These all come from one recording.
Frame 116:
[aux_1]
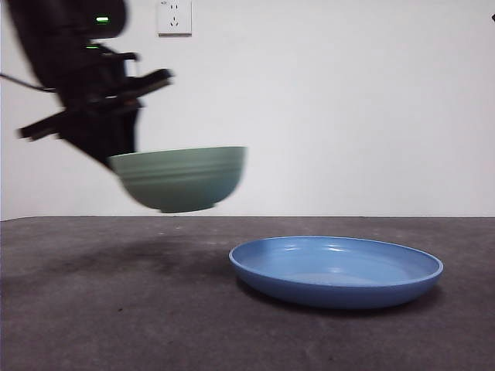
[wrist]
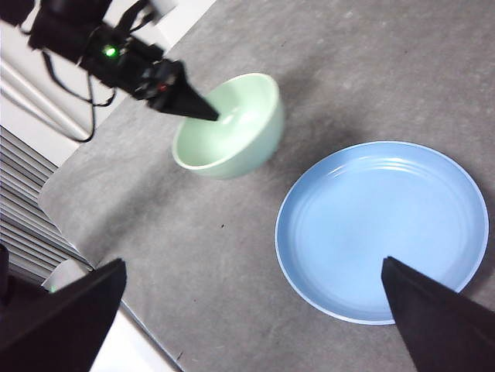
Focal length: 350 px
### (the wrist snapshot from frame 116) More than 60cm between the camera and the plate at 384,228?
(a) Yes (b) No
(b) No

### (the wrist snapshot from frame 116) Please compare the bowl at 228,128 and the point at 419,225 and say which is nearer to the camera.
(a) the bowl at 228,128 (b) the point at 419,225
(b) the point at 419,225

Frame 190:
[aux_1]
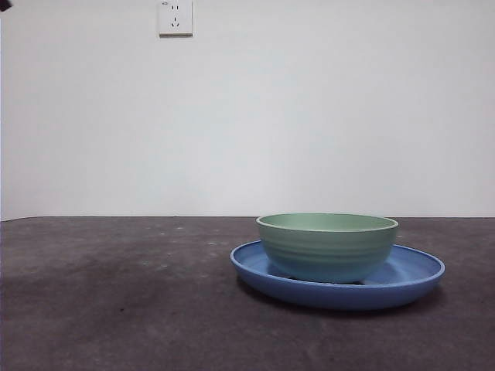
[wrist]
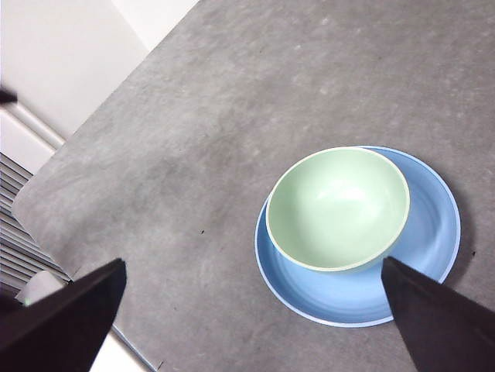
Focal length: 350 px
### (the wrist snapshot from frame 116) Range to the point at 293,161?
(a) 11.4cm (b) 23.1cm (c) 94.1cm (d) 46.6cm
(d) 46.6cm

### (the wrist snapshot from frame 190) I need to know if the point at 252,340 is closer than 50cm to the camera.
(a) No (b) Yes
(b) Yes

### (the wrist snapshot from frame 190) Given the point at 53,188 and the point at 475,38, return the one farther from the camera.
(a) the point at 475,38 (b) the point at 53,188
(b) the point at 53,188

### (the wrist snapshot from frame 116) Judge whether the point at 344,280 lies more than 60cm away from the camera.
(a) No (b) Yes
(a) No

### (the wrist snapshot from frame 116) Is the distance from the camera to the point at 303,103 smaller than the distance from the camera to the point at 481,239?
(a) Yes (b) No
(b) No

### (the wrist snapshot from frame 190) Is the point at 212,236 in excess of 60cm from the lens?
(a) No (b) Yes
(a) No

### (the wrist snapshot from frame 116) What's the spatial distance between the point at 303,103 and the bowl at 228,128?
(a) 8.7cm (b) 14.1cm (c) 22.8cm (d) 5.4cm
(b) 14.1cm

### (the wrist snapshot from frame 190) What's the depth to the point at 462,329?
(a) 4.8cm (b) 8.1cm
(b) 8.1cm

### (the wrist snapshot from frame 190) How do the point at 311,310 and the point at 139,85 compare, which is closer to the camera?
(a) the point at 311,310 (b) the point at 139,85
(a) the point at 311,310

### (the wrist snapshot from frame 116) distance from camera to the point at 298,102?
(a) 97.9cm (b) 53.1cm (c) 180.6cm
(b) 53.1cm

